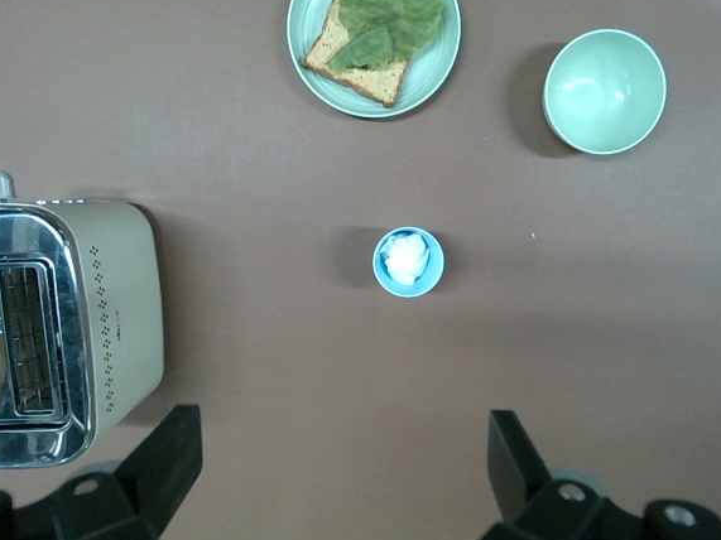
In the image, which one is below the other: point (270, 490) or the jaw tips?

point (270, 490)

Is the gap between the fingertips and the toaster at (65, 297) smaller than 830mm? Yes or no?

yes

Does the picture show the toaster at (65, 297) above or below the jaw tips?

above

